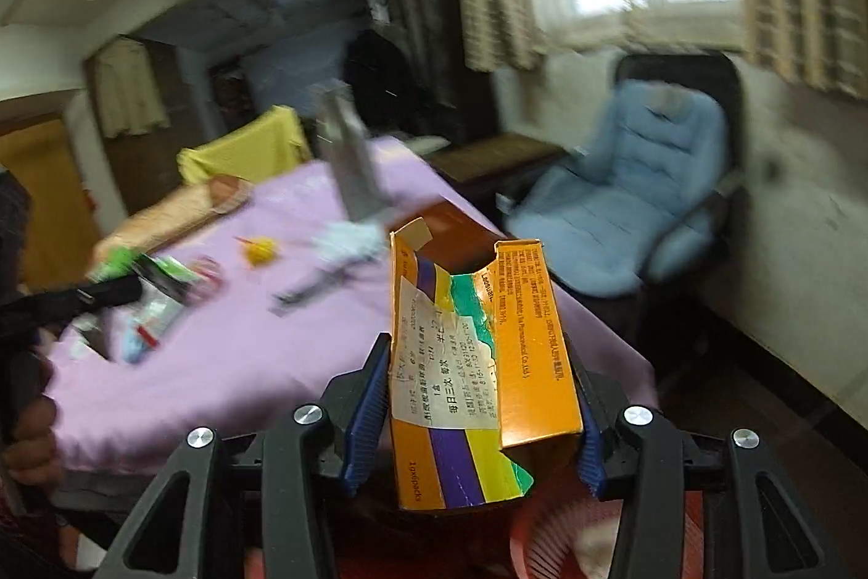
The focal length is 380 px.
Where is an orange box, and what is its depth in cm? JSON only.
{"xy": [540, 418], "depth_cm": 8.4}
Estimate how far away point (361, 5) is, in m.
3.835
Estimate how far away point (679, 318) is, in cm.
115.7
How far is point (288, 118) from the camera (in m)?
1.422
